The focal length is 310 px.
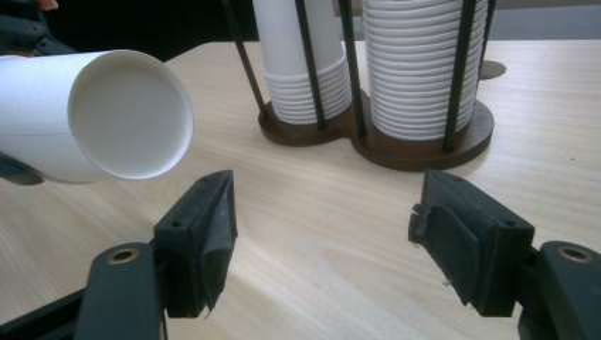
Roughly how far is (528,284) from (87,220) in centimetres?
30.0

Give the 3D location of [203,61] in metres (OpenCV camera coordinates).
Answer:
(-0.172, -0.197, 0.550)

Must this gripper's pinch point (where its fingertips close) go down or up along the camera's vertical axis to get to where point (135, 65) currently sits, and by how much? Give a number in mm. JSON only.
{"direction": "up", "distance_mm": 52}

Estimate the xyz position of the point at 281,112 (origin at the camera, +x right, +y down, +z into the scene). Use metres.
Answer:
(-0.017, -0.054, 0.282)

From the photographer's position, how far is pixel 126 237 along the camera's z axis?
231 millimetres

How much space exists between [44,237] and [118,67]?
21.3 centimetres

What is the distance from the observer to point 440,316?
140mm

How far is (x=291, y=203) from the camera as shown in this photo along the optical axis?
0.723ft

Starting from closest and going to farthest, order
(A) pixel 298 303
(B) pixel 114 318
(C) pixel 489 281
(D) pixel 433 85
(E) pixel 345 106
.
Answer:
(B) pixel 114 318 < (C) pixel 489 281 < (A) pixel 298 303 < (D) pixel 433 85 < (E) pixel 345 106

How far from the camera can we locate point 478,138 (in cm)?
21.6

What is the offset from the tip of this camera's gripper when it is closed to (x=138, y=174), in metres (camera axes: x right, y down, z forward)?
(-0.078, -0.007, 0.019)

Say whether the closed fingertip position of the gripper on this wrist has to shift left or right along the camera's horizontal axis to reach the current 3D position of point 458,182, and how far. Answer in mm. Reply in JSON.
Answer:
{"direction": "right", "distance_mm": 38}

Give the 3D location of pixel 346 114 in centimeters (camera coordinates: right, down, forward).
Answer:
(4.2, -5.1, 27.4)

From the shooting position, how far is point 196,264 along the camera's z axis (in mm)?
69

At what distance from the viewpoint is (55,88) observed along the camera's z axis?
0.114 meters

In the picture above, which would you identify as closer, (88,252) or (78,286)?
(78,286)

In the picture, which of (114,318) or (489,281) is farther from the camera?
(489,281)

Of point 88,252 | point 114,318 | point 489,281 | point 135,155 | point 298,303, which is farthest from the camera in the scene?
point 88,252

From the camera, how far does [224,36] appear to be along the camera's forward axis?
141.7 centimetres

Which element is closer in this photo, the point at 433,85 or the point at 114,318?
the point at 114,318

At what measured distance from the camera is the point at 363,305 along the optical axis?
0.500 ft

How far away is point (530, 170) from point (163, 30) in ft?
4.586

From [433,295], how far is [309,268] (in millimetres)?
65

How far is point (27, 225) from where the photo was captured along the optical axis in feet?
0.888

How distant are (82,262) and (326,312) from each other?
18.2 cm

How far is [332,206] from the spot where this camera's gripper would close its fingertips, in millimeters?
99
